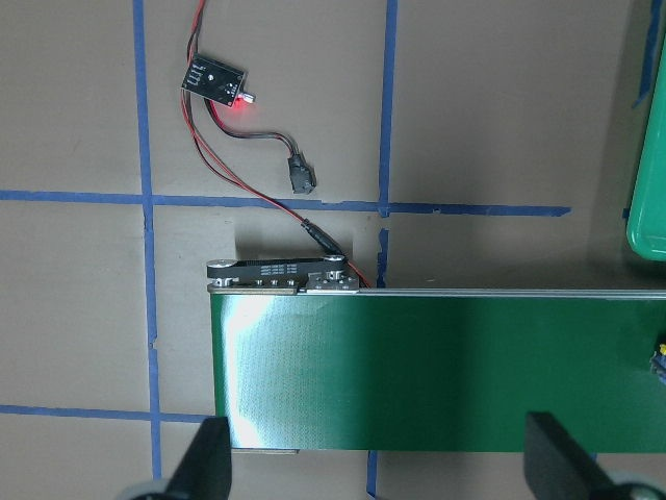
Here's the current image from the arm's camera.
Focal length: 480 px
From the lens, the point at (x=82, y=171) is about 485 mm away.
Seen from the camera, the point at (x=566, y=165) lies at a depth of 471 mm.
The z-distance from the camera to the point at (x=109, y=289) is 506 mm.
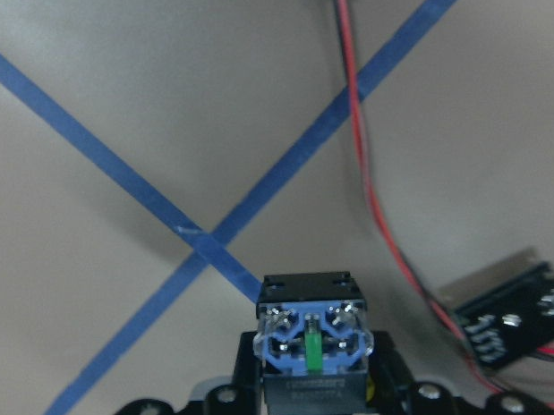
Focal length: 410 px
From the lens, the point at (x=63, y=122) is about 187 mm away.
Seen from the camera, the point at (x=422, y=127) lies at a depth of 185 mm.
The z-distance from the camera to the point at (x=340, y=182) is 189 mm.
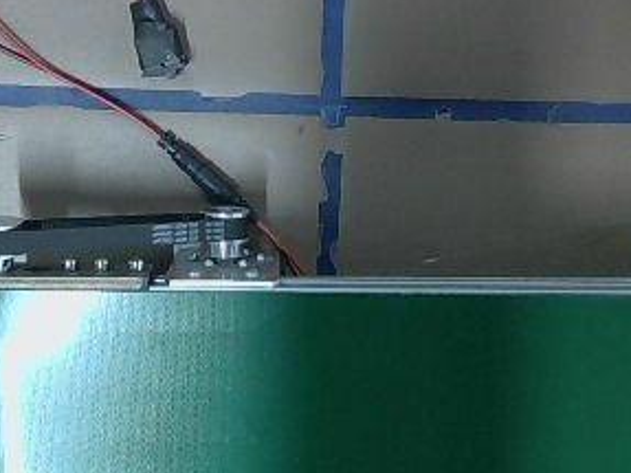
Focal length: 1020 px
From the lens, the point at (x=315, y=388) is about 436 mm away.
Seen from the camera, the point at (x=557, y=177) lies at a depth of 497 mm.
The z-distance from the camera to the point at (x=247, y=218) is 458 mm.
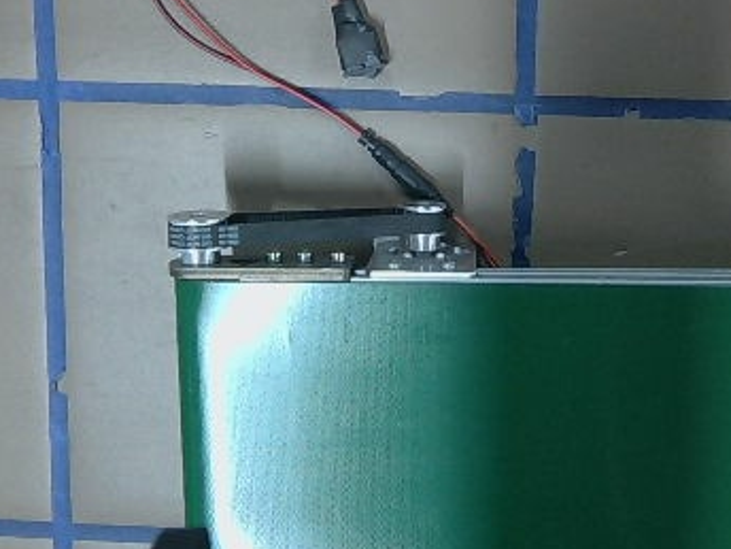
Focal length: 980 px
From the lens, the point at (x=462, y=164) is about 489 mm away.
Seen from the camera, the point at (x=341, y=486) lies at a depth of 456 mm.
The z-distance from the camera to the point at (x=400, y=413) is 446 mm.
